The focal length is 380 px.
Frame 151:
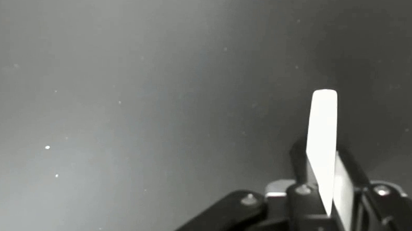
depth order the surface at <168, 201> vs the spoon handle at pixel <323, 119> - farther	the surface at <168, 201>
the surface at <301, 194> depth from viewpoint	12cm
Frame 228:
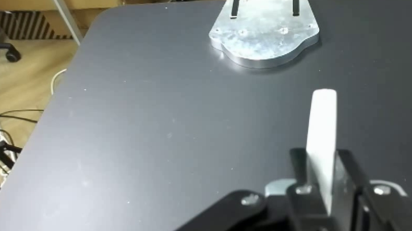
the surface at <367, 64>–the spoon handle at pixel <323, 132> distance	49cm
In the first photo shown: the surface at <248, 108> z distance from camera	16cm
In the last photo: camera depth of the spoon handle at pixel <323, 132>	17cm
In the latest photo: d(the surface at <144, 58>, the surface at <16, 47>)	188cm
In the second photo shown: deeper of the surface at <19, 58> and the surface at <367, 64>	the surface at <19, 58>
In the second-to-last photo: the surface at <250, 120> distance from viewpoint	17cm
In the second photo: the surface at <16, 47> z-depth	231cm
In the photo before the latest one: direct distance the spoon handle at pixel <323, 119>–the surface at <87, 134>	10cm
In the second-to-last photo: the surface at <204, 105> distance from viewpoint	17cm
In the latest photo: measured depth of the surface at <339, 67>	60cm
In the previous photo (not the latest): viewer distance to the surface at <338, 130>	16cm
